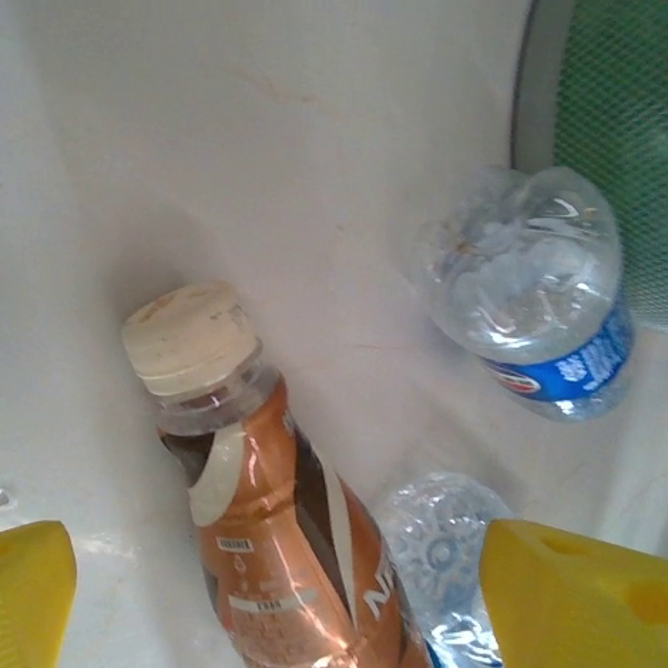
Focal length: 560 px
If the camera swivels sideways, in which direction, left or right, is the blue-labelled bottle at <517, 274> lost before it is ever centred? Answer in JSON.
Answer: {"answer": "left"}
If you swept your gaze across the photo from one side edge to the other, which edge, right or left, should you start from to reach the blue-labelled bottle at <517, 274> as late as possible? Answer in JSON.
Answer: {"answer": "left"}
